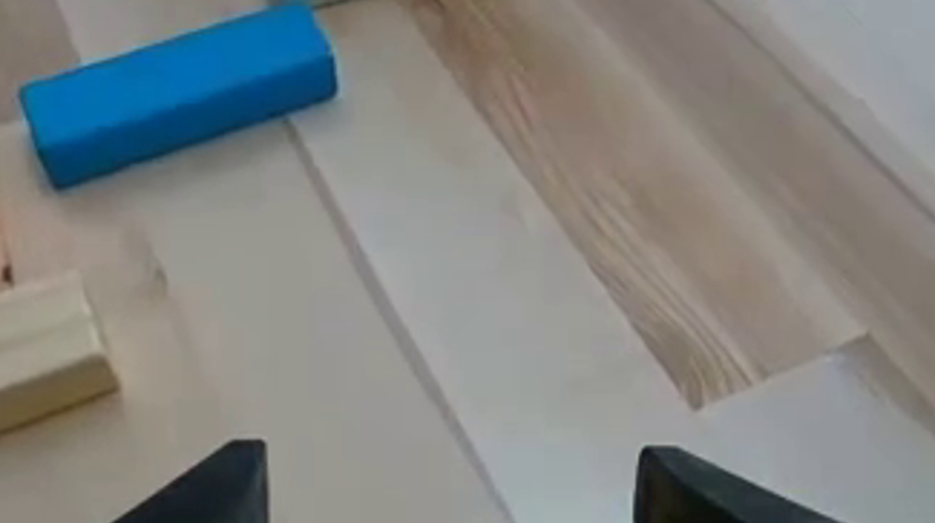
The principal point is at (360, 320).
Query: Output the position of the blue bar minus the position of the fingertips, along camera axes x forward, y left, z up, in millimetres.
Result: (120, 45, 80)
